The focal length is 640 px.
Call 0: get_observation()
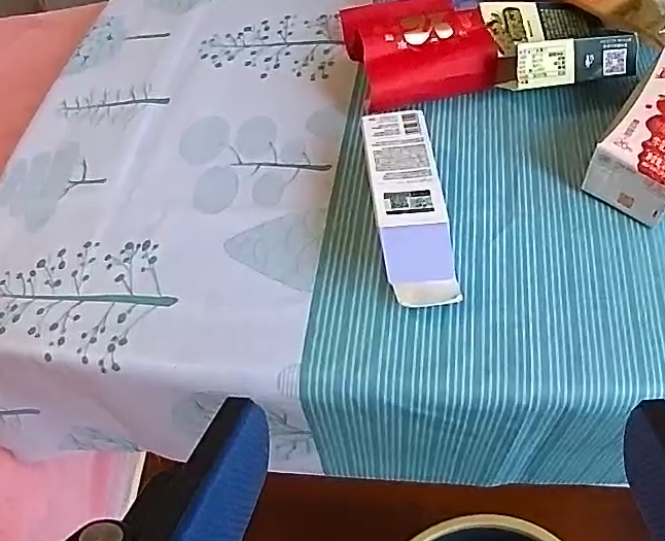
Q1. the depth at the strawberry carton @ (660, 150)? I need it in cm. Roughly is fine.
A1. about 31 centimeters

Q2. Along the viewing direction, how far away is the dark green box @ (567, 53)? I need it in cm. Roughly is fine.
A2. about 36 centimeters

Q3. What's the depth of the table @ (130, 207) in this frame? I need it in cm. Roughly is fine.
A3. about 38 centimeters

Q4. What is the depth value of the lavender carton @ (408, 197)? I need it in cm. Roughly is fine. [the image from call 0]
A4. about 32 centimeters

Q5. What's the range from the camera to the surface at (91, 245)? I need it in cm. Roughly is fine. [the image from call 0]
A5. about 37 centimeters

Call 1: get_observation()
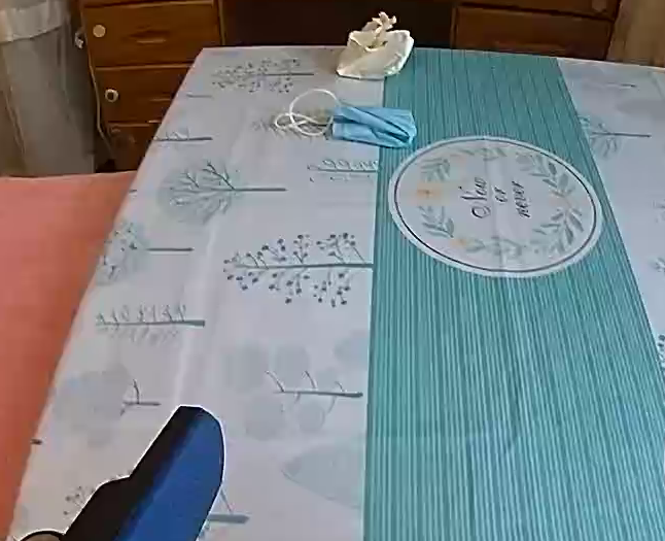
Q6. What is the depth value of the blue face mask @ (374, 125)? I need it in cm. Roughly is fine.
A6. about 67 centimeters

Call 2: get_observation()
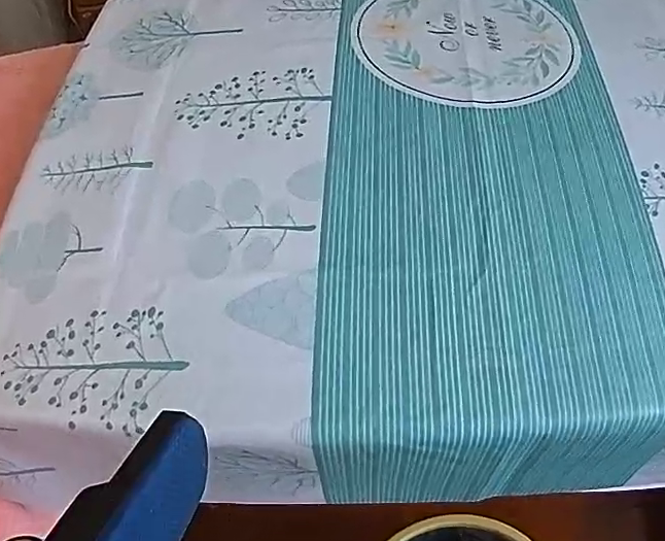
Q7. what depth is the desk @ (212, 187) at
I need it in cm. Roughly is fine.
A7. about 44 centimeters

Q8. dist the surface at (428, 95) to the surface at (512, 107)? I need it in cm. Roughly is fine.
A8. about 7 centimeters

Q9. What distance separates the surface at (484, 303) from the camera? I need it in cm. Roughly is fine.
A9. about 38 centimeters

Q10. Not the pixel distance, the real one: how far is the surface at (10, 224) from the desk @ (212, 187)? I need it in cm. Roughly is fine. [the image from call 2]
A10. about 16 centimeters

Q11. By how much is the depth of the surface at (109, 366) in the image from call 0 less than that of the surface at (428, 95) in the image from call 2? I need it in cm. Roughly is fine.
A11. 16 centimeters

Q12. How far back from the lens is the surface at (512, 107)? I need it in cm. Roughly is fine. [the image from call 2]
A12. about 47 centimeters

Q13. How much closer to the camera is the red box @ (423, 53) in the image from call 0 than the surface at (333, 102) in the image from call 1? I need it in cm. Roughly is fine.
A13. 34 centimeters

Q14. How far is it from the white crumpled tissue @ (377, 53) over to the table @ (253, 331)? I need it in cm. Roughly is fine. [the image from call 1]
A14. about 39 centimeters

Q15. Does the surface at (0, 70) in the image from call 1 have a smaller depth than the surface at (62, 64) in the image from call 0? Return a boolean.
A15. false

